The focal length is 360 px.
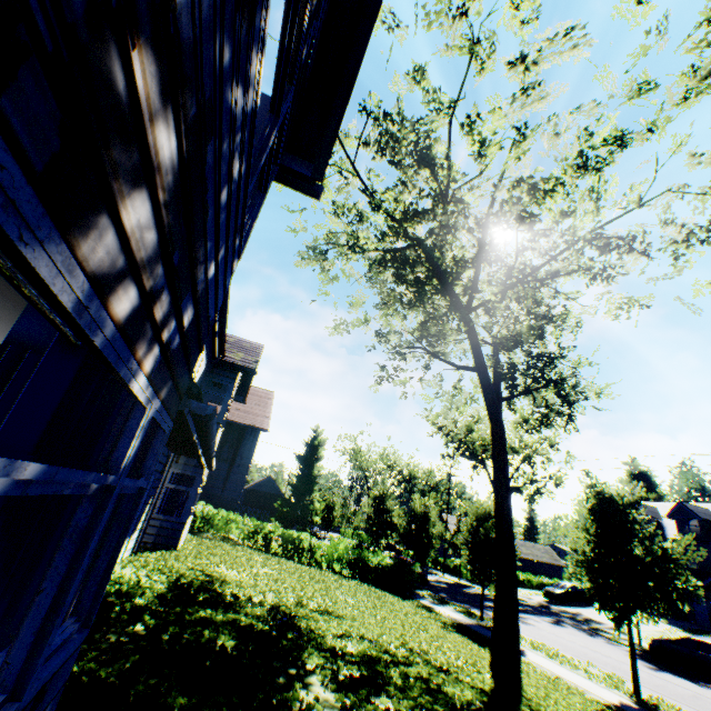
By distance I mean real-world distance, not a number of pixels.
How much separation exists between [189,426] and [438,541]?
2648cm

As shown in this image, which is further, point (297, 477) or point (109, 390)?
point (297, 477)

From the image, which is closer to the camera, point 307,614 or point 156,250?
point 156,250

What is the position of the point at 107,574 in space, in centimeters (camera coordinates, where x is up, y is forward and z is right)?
(-168, 272, -190)

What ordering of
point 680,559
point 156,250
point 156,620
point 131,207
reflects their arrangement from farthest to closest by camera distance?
1. point 680,559
2. point 156,620
3. point 156,250
4. point 131,207

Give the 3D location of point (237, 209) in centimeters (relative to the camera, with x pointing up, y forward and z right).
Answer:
(121, 295, -98)

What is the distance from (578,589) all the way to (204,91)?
45074 millimetres

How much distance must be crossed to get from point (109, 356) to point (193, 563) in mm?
11495

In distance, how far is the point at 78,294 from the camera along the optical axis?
3.36ft

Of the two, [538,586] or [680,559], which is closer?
[680,559]

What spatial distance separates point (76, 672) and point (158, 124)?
17.8 ft

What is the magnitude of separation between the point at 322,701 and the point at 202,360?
9408mm

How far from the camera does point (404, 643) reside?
9.38 meters

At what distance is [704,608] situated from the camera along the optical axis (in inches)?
1259

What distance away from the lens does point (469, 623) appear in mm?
17688

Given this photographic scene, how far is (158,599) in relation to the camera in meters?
7.12

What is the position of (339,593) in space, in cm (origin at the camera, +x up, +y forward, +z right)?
(-962, 1435, -65)

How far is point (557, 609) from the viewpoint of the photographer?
30156mm

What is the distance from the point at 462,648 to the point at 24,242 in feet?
51.5

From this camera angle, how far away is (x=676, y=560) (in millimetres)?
12305

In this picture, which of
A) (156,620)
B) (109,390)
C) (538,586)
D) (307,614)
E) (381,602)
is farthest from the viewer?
(538,586)

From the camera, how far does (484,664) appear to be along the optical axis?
1045 cm

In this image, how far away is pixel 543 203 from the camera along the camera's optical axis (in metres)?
12.0
